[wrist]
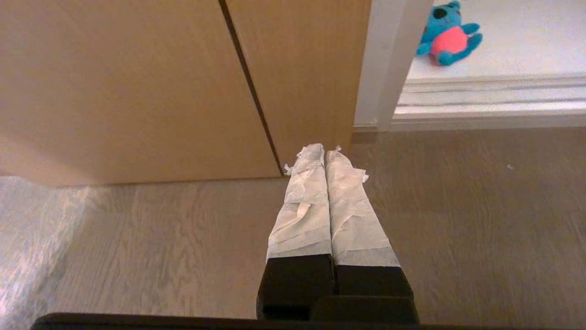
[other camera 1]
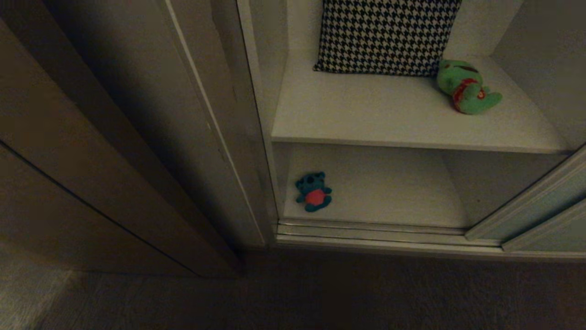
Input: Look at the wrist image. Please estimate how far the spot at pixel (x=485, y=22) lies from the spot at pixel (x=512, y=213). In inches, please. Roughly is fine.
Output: 20
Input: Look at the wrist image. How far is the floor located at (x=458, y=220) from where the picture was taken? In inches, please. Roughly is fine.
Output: 26
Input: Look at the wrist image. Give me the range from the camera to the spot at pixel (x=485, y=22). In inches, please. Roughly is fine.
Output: 31
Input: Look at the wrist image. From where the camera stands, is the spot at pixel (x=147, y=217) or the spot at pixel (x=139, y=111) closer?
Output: spot at pixel (x=139, y=111)
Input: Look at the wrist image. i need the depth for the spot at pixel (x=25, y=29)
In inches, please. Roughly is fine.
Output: 13
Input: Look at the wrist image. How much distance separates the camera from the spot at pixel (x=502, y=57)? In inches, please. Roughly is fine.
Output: 29
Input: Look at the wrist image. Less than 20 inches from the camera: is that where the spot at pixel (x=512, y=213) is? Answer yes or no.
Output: No.
